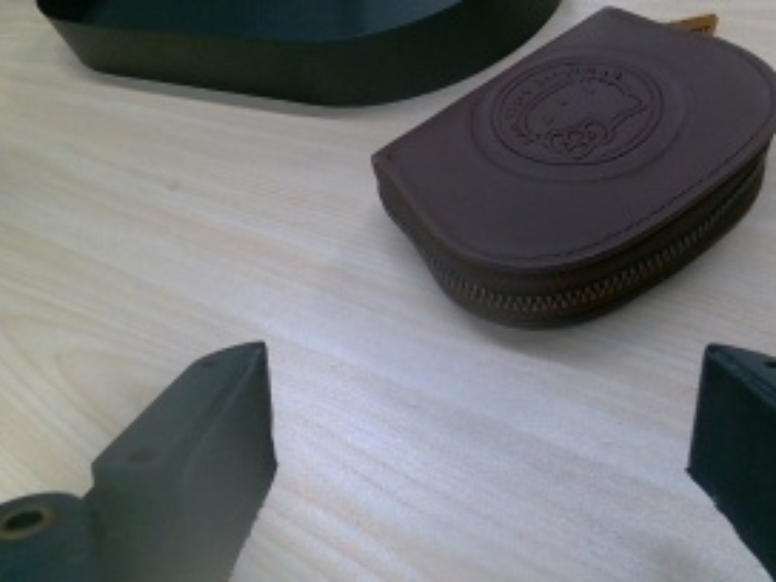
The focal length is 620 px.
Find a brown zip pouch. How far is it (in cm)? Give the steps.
Pixel: (572, 181)
Edge pixels: (432, 271), (760, 63)
Span in the image = sqrt((760 - 432)^2 + (271 - 63)^2) = 388 px
True span: about 10.7 cm
Depth = focal length * true span / span in the image = 620 * 10.7 / 388 = 17.1 cm
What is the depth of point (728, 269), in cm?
16.7
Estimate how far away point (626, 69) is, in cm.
18.1
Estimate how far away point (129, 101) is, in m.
0.300
